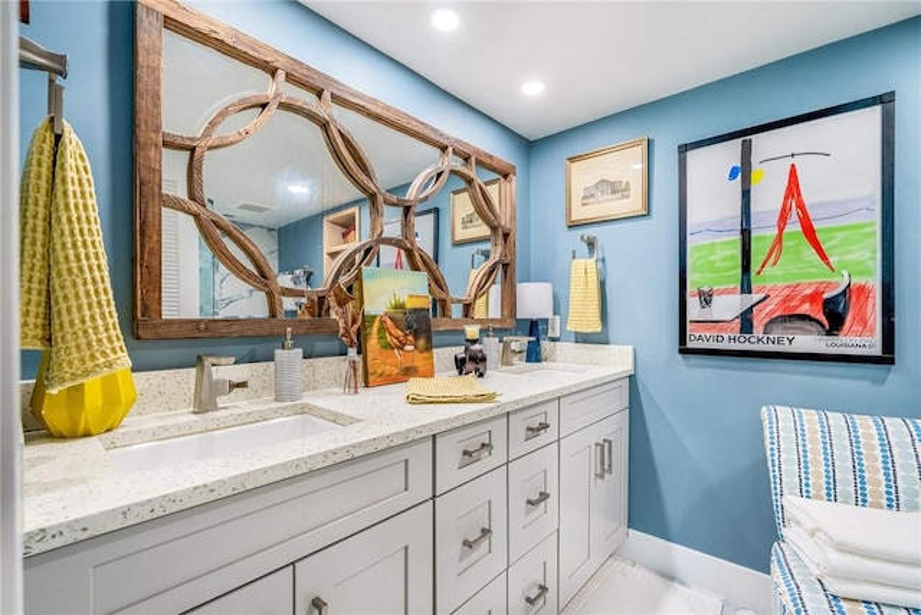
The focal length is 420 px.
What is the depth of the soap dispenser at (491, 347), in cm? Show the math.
Endpoints: (489, 328), (496, 369)
Actual size ≈ 21.1 cm
Size in pixels = √((496 - 489)² + (369 - 328)²) = 42 px
Distance = focal length × actual size / size in pixels = 420 × 21.1 / 42 = 211.0 cm
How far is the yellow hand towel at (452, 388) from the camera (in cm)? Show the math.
Endpoints: (405, 395), (498, 393)
Actual size ≈ 30.6 cm
Size in pixels = √((498 - 405)² + (395 - 393)²) = 93 px
Distance = focal length × actual size / size in pixels = 420 × 30.6 / 93 = 138.2 cm
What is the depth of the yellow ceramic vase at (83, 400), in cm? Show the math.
Endpoints: (31, 396), (137, 396)
Actual size ≈ 23.8 cm
Size in pixels = 137 - 31 = 106 px
Distance = focal length × actual size / size in pixels = 420 × 23.8 / 106 = 94.3 cm
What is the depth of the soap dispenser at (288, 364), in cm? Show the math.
Endpoints: (288, 327), (288, 402)
Actual size ≈ 24.0 cm
Size in pixels = 402 - 327 = 75 px
Distance = focal length × actual size / size in pixels = 420 × 24.0 / 75 = 134.4 cm
